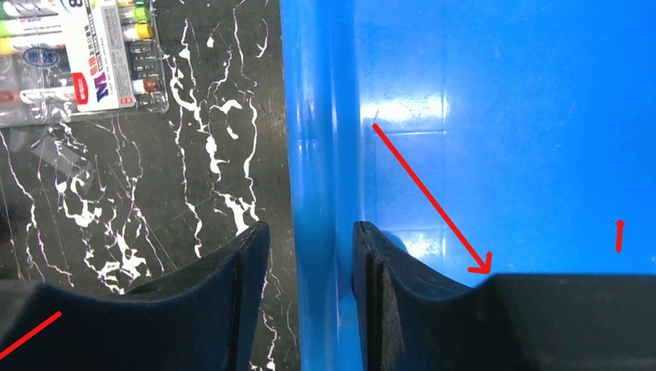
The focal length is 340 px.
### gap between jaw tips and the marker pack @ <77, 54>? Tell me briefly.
22.2 cm in a straight line.

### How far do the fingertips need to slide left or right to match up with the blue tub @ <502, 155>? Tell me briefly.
13.9 cm to the right, roughly.

